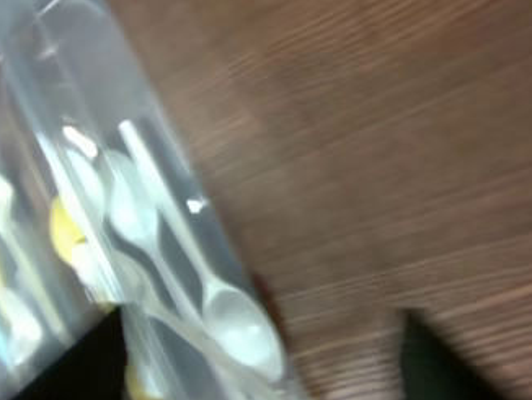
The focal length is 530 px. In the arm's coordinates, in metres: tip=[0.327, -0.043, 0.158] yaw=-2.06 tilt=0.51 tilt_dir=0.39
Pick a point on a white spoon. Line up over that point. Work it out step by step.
White spoon: at (237, 322)
Going straight down, the gripper lands at: (408, 175)
Error right in the picture ~ -0.086 m
Error up in the picture ~ -0.088 m
Picture right, in the arm's axes = (cos(yaw), sin(yaw)) = (cos(-2.06), sin(-2.06)) = (-0.470, -0.883)
Picture up, in the arm's axes = (-sin(yaw), cos(yaw)) = (0.883, -0.470)
Move = error right * picture right + error up * picture up = -0.086 * (-0.470, -0.883) + (-0.088) * (0.883, -0.470) = (-0.037, 0.117) m
New position = tip + move = (0.327, -0.043) + (-0.037, 0.117) = (0.290, 0.074) m
Length of the move = sqrt((-0.037)**2 + 0.117**2) = 0.123 m
Already lined up (within 0.02 m)? 0.123 >= 0.02, so no
